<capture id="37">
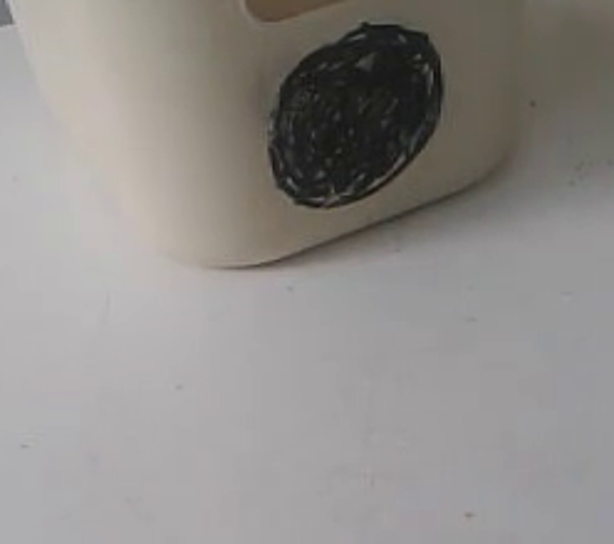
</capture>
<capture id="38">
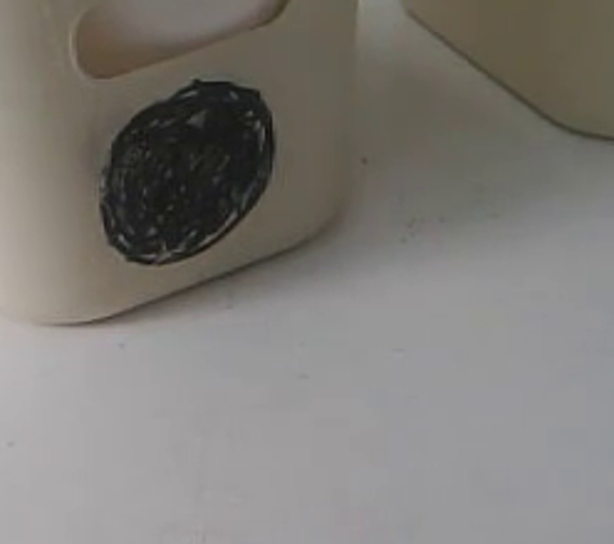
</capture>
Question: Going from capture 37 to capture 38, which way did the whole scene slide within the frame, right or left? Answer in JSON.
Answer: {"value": "left"}

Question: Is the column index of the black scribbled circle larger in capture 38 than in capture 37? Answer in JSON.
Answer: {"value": "no"}

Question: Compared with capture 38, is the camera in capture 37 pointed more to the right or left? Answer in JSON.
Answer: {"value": "left"}

